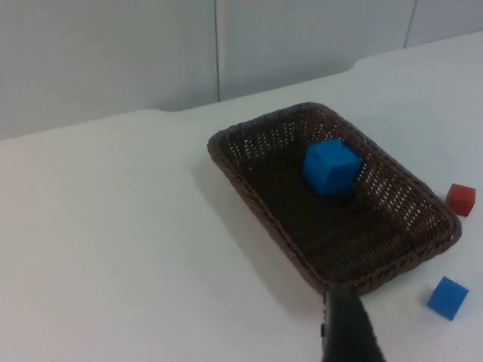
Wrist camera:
If a sorter got both items wrong, which would it have put in the 'small' bin: the blue cube seen at (331,166) or the basket seen at (249,192)?

the basket

Would the blue cube seen at (331,166) take up less room on the table than the basket seen at (249,192)?

yes

